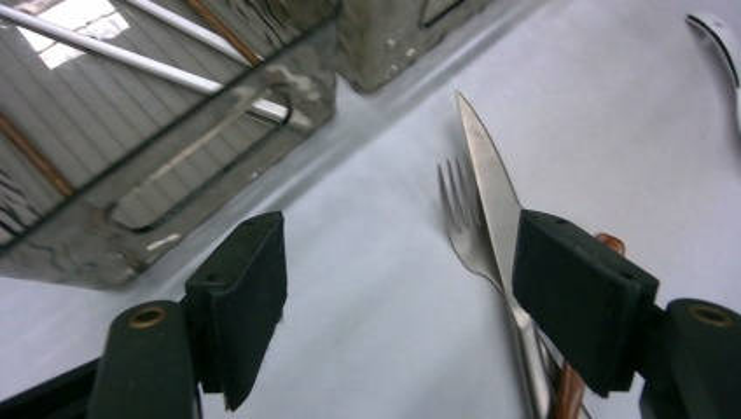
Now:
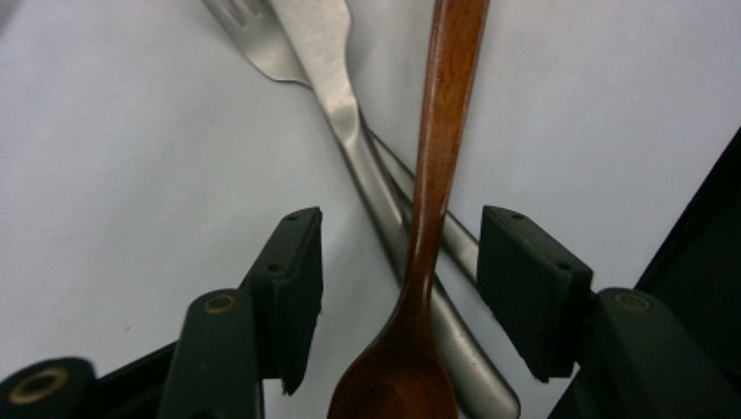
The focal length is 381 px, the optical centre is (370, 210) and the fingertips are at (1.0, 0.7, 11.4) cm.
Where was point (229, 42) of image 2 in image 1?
[446, 238]
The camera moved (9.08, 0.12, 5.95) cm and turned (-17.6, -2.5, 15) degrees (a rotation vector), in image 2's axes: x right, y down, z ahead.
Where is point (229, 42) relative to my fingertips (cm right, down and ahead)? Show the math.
Match in image 1: (446, 238)
Lens distortion: small
Corrected for the turn = (446, 238) rotated by (17.6, 2.5, -15) degrees = (455, 96)
Shift in x = 455 - 229 = 226 px
Pixels from centre = 455 - 370 = 85 px
Depth = (focal length · move right - pixels from centre · move ahead) / shift = (381 · 9.08 - 85 · 5.95) / 226 = (3459.48 - 505.75) / 226 = 2953.73 / 226 = 13.1 cm
Right of the camera = (x - centre x) · depth / focal length = (229 - 370) · 13.1 / 381 = -4.8 cm
Down from the camera = (y - centre y) · depth / focal length = (42 - 210) · 13.1 / 381 = -5.8 cm
Offset = (right, down, depth) - fingertips = (-4.8, -5.8, 13.1) - (1.0, 0.7, 11.4) = (-5.8, -6.5, 1.7) cm
Would closing now pinch that exact spot? no
